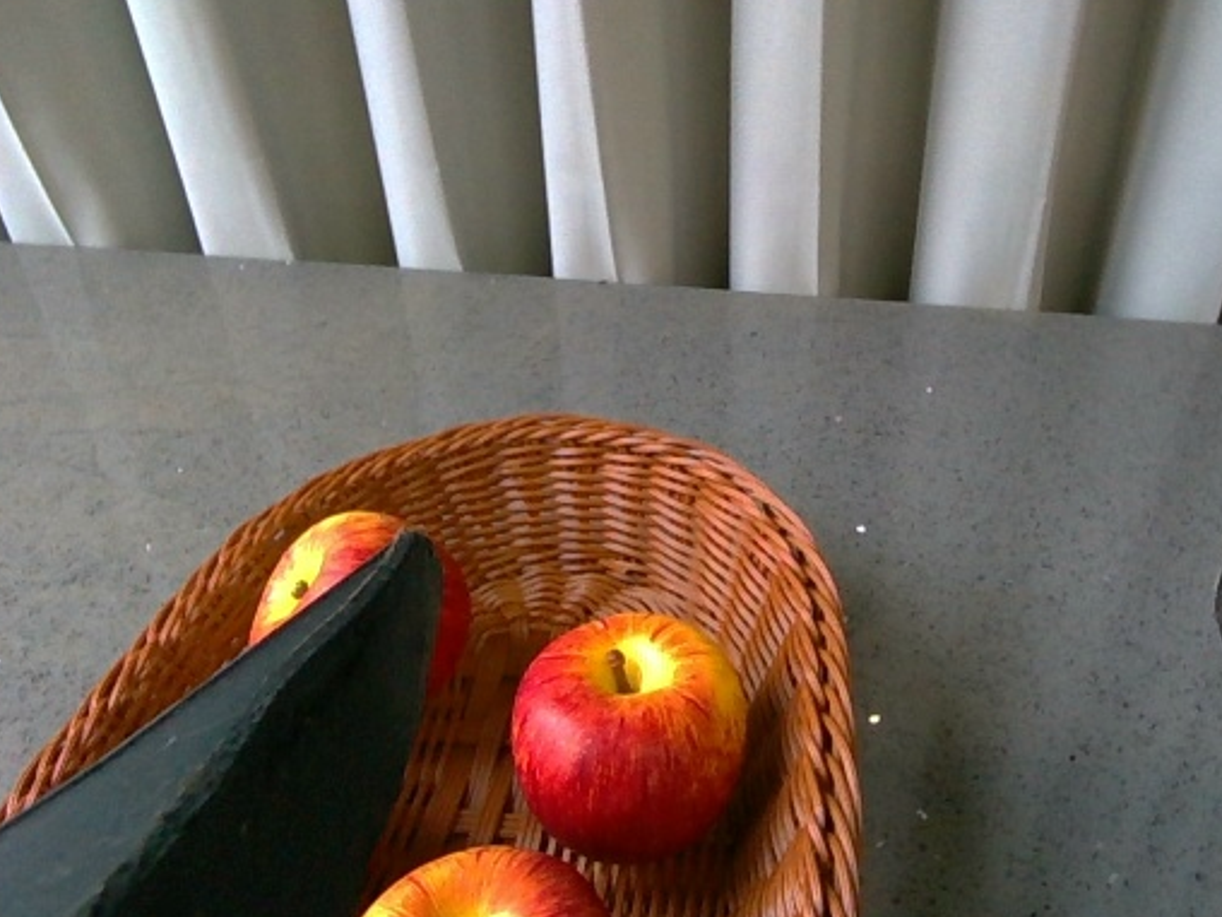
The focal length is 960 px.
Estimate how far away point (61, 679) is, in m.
0.398
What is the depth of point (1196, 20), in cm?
57.5
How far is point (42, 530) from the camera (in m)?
0.478
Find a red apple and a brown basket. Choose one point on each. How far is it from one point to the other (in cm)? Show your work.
Red apple: pixel (629, 706), depth ≈ 28.0 cm
Brown basket: pixel (576, 518), depth ≈ 43.1 cm
Difference in the image plane ≈ 5.0 cm
Depth difference = 43.1 - 28.0 = 15.1 cm
Total distance = sqrt(difference in the image plane^2 + depth difference^2) = sqrt(5.0^2 + 15.1^2) = 15.9 cm
